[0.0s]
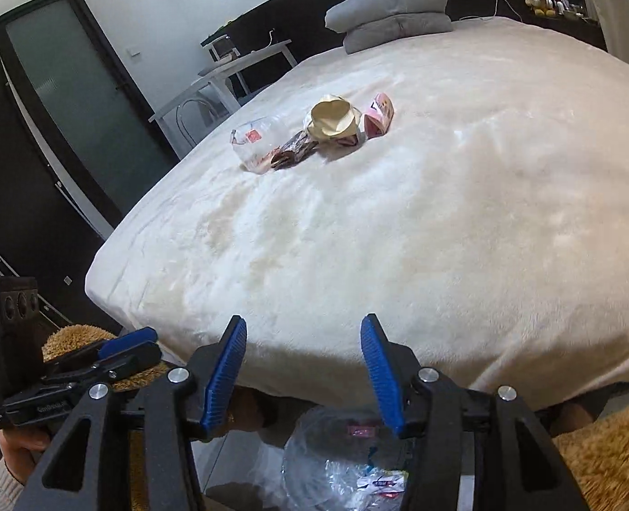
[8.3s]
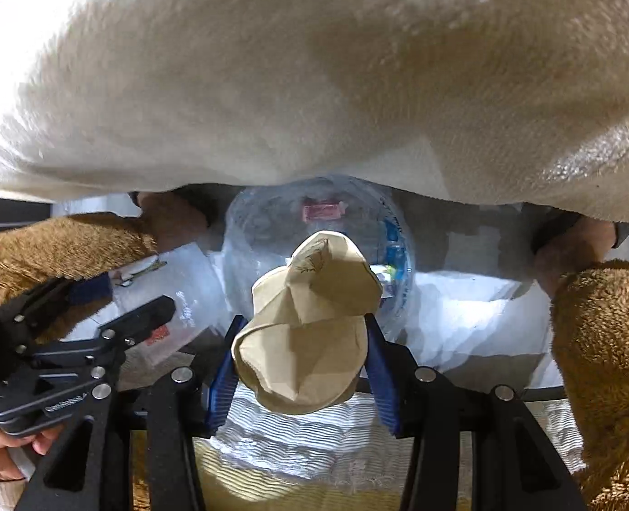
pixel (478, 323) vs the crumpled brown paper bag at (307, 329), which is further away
pixel (478, 323)
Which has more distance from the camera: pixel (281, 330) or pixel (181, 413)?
pixel (281, 330)
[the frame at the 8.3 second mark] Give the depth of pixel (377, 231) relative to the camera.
about 428 millimetres
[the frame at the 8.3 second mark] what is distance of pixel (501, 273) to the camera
about 385 millimetres
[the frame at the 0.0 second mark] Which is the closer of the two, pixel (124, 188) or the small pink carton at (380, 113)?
the small pink carton at (380, 113)
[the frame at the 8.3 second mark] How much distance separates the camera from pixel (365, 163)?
about 101 millimetres
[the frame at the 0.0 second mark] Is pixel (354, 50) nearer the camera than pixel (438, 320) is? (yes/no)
no
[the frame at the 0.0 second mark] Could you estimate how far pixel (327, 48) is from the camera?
about 1587 millimetres
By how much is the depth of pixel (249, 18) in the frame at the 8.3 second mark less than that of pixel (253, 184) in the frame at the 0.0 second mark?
341 millimetres
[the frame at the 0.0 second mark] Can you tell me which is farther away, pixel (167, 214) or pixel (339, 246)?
pixel (167, 214)
